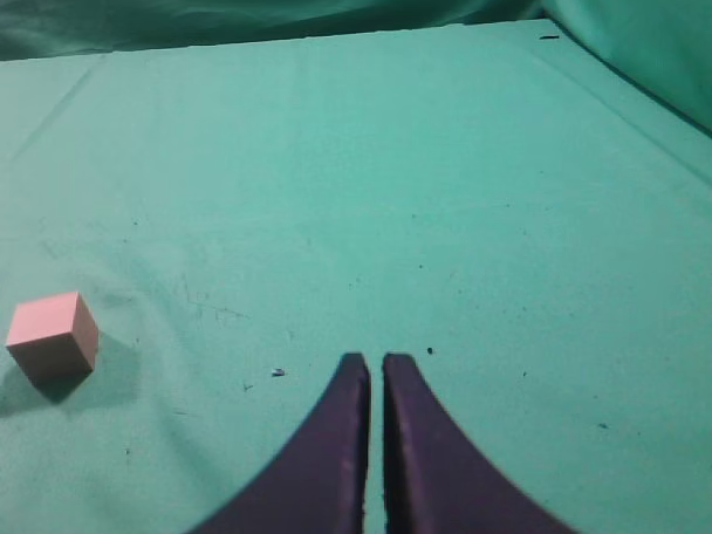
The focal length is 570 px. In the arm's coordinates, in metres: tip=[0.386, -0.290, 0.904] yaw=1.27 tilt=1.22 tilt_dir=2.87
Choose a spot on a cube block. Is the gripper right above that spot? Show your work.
Cube block: pixel (54, 337)
Where the gripper would land: below the image
Gap right in the image ≈ -0.145 m
Gap up in the image ≈ 0.084 m
Image right, in the arm's axes = (cos(yaw), sin(yaw)) = (cos(1.27), sin(1.27)) = (0.296, 0.955)
Image up, in the arm's axes = (-sin(yaw), cos(yaw)) = (-0.955, 0.296)
Move = gap right * image right + gap up * image up = -0.145 * (0.296, 0.955) + 0.084 * (-0.955, 0.296) = (-0.123, -0.114) m
Goal = tip + move = (0.386, -0.290) + (-0.123, -0.114) = (0.263, -0.404) m
Length of the move = sqrt((-0.123)^2 + (-0.114)^2) = 0.168 m
Lined up (within 0.02 m)? 0.168 >= 0.02, so no
